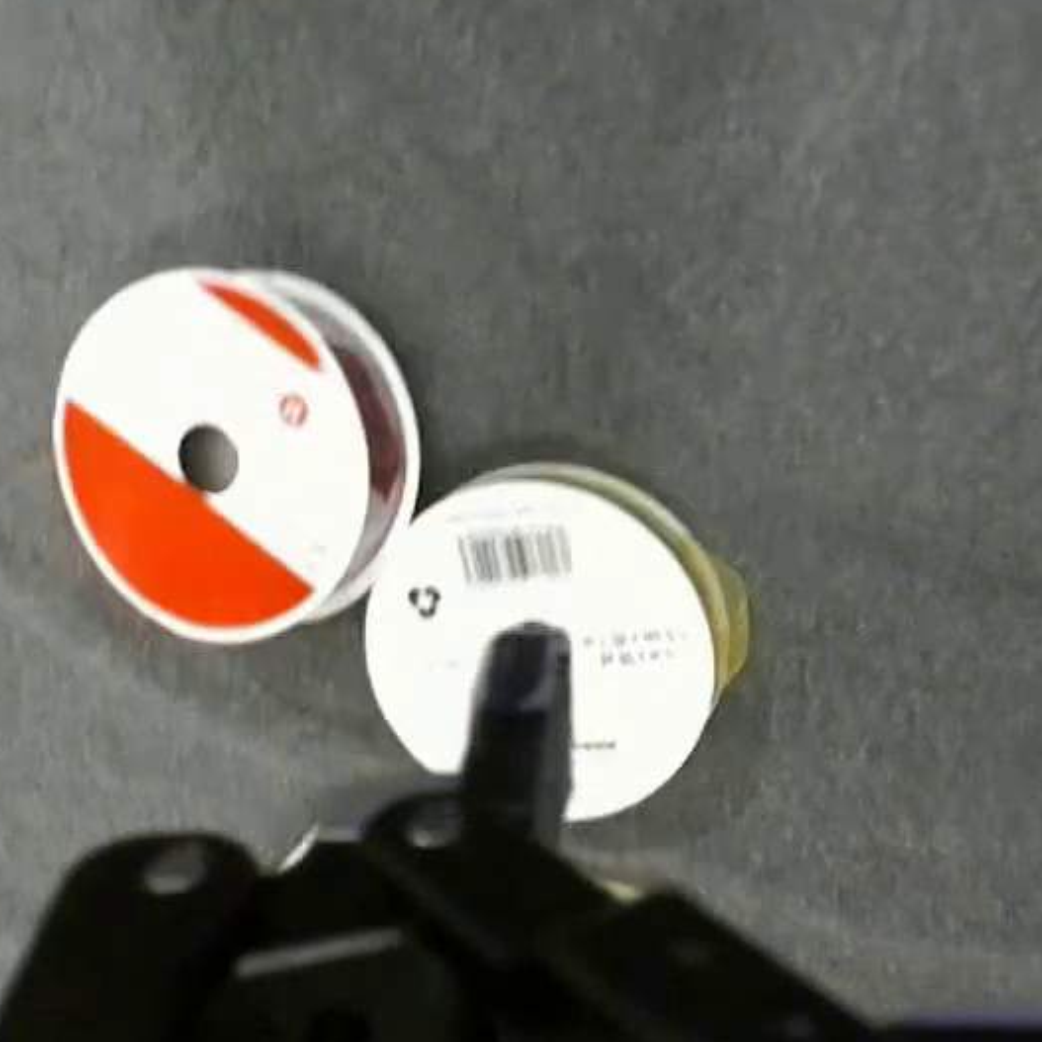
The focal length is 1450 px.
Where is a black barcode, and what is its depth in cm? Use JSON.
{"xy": [513, 554], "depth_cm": 39.3}
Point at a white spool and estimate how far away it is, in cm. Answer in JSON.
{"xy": [625, 673], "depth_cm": 39.7}
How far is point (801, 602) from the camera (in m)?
0.405
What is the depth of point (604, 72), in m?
0.373
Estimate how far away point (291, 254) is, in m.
0.401
